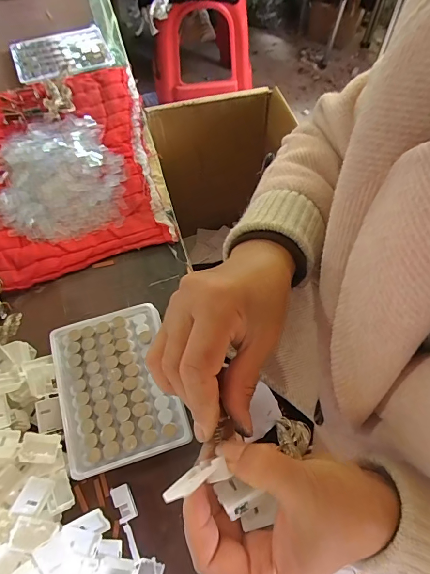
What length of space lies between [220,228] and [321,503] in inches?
42.95

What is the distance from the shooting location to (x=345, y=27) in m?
1.708

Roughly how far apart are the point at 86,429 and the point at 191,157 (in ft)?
2.661

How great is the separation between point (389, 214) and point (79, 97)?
1.519 feet

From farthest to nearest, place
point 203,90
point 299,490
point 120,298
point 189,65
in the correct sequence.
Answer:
point 189,65
point 203,90
point 120,298
point 299,490

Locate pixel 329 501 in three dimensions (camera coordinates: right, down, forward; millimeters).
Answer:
(61, 114, 182)

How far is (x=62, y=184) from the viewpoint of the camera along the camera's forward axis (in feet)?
1.410

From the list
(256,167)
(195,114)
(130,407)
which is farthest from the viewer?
(256,167)

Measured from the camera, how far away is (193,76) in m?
1.720

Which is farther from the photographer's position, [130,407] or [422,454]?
[130,407]

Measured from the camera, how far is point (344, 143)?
313mm

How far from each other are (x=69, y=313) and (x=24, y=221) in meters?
0.123

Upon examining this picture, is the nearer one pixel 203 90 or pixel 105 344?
pixel 105 344

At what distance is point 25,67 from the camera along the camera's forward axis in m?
0.552

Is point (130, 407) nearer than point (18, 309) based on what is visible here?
Yes

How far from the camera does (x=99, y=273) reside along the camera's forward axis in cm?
38.5

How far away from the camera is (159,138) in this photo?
0.890 meters

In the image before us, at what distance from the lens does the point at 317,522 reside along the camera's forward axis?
0.177 metres

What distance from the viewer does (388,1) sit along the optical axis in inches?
69.57

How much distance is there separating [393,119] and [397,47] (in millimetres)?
35

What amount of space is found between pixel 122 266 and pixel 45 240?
8.6 centimetres

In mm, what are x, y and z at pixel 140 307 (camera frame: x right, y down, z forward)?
(-69, 20, 341)

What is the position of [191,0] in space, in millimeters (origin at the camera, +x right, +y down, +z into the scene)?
(-70, -868, 1204)
